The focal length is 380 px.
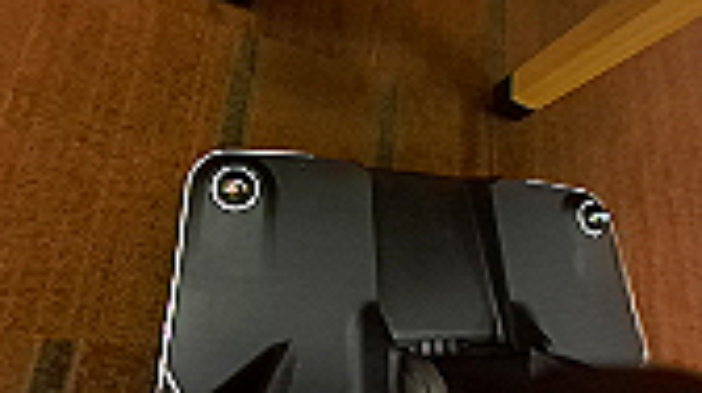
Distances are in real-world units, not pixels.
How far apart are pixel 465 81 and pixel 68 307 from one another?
37.82 inches

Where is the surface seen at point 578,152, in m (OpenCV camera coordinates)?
(0.623, -0.121, 1.035)

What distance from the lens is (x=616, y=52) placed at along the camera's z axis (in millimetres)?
720

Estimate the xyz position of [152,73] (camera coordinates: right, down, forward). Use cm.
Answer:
(-38.4, -24.0, 73.4)

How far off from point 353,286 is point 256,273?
0.375 feet

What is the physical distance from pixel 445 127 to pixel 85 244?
77.9 cm

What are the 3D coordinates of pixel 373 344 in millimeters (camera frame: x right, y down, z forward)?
(26, 166, 424)

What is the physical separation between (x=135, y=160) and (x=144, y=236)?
14.0cm

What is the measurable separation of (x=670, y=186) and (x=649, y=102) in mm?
263

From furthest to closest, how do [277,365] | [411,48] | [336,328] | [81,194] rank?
[411,48]
[81,194]
[336,328]
[277,365]

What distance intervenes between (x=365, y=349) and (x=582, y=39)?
0.741 m

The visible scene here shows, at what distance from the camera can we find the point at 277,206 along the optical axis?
46.5cm

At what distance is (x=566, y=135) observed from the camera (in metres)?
1.035

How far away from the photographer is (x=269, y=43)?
0.814 m

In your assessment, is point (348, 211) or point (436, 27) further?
point (436, 27)

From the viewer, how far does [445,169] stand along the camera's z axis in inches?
34.60

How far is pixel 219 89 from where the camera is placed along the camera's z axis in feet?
2.502

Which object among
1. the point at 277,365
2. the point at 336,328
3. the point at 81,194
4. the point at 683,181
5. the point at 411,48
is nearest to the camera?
the point at 277,365

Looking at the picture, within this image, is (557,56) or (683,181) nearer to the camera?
(557,56)

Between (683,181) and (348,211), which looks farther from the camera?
(683,181)

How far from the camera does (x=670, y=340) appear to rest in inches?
39.05

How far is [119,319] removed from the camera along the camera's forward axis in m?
0.641

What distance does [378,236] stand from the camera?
523 millimetres
